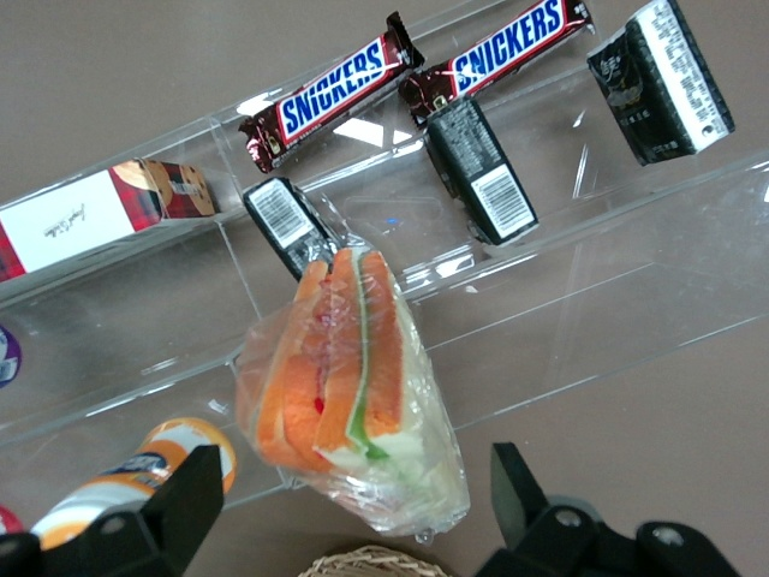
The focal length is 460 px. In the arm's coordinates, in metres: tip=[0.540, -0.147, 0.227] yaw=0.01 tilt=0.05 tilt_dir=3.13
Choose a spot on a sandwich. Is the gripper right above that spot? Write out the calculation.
Sandwich: pixel (343, 386)
Spot straight below the gripper: (360, 448)
Error right in the image ≈ -0.004 m
Error up in the image ≈ 0.025 m
Image right, in the arm's axes = (cos(yaw), sin(yaw)) = (cos(0.01), sin(0.01)) = (1.000, 0.010)
Image up, in the arm's axes = (-sin(yaw), cos(yaw)) = (-0.010, 1.000)
Move = error right × image right + error up × image up = -0.004 × (1.000, 0.010) + 0.025 × (-0.010, 1.000) = (-0.004, 0.025) m
Target = tip + move = (0.540, -0.147) + (-0.004, 0.025) = (0.536, -0.122) m
Distance to move = √((-0.004)² + 0.025²) = 0.025 m
Lined up (within 0.02 m)? 0.025 ≥ 0.02, so no
